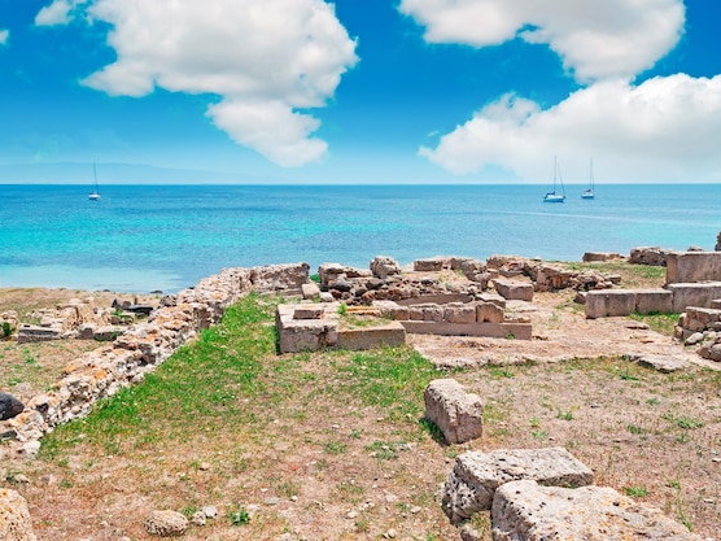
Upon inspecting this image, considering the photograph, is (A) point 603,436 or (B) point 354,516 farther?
(A) point 603,436

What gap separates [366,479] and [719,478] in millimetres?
3784

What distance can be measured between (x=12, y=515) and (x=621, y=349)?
1180 cm

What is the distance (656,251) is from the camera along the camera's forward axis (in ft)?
80.2

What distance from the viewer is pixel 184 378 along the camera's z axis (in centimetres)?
1024

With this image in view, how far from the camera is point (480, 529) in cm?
546

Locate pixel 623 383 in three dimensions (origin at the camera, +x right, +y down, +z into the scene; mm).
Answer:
(4377, 1882, 10123)

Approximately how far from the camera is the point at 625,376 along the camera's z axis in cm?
1047

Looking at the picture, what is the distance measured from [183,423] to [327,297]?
9630mm

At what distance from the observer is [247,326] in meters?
14.5

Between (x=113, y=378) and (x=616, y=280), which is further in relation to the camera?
(x=616, y=280)

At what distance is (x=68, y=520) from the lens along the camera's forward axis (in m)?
5.70

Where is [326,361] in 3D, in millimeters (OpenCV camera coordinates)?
(-652, 1723, 11532)

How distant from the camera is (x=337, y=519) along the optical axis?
591cm

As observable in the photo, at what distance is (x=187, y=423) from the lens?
27.1 ft

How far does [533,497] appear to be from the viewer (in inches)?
198

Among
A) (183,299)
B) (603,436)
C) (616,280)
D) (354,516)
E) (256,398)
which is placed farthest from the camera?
(616,280)

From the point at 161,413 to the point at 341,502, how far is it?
3.56m

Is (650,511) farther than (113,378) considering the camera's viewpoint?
No

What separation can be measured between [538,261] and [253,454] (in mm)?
19309

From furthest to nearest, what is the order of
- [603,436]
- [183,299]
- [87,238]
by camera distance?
[87,238]
[183,299]
[603,436]

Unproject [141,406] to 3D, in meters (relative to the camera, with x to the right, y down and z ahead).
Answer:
(-3.17, 1.97, 8.82)

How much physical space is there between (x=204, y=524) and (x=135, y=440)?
2.39m
